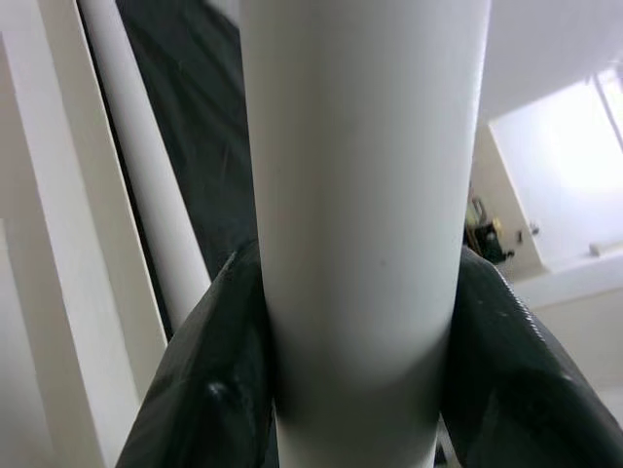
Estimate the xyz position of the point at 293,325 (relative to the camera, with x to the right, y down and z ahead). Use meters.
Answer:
(-0.003, 0.014, 0.062)

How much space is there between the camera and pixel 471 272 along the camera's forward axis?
0.067m

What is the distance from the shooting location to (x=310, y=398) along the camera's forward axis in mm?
67

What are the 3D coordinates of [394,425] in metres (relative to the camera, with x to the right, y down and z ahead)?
(0.014, 0.033, 0.067)

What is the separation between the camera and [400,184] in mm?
54

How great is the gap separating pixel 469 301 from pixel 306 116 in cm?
3.8

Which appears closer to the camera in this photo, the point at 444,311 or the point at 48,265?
the point at 444,311

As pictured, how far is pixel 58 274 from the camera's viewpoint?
22.0cm

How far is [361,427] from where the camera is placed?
66 mm

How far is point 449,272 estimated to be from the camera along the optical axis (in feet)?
0.202

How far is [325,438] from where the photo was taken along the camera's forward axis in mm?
69

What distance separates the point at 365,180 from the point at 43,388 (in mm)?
216

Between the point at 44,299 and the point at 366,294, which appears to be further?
the point at 44,299

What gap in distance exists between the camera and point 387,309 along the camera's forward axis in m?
0.058

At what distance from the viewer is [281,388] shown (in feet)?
0.233

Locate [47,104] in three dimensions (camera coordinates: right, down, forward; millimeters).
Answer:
(-176, -84, 257)

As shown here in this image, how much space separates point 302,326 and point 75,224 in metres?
0.232

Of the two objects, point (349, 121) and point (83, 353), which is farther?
point (83, 353)

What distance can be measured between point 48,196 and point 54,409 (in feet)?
0.400

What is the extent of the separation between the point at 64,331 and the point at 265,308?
196 mm
